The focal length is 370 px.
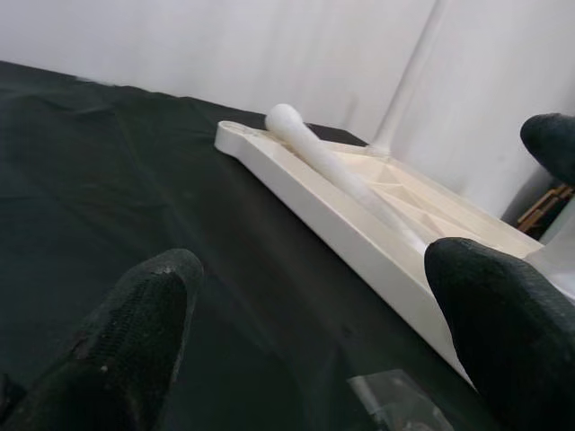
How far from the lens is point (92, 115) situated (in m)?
0.45

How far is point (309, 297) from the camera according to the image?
11.08 inches

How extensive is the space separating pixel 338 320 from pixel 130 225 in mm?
174

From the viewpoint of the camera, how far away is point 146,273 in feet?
0.26

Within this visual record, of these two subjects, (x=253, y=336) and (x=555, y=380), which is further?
(x=253, y=336)

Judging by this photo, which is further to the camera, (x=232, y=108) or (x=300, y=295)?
(x=232, y=108)

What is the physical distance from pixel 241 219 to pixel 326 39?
61.8 cm

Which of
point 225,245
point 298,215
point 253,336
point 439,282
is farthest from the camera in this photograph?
point 298,215

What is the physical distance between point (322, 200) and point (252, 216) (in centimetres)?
7.1

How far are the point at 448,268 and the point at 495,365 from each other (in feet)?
0.08

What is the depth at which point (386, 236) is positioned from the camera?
0.34 metres

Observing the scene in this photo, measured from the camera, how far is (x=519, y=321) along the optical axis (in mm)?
65

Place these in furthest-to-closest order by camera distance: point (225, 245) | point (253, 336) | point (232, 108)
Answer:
point (232, 108) → point (225, 245) → point (253, 336)

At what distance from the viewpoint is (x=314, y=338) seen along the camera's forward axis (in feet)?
0.80

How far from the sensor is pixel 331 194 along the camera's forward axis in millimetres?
388

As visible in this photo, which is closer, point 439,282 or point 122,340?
point 122,340

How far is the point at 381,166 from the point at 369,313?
41.6 cm

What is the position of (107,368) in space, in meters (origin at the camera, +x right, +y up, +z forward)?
(-0.030, -0.025, 0.059)

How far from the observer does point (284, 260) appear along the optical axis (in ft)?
1.03

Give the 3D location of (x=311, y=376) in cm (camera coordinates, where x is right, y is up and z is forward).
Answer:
(1.2, -9.6, 21.3)

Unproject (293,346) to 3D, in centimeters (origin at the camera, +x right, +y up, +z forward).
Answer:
(0.2, -8.4, 23.0)

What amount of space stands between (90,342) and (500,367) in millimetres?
74

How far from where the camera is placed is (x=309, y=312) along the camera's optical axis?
0.873 feet
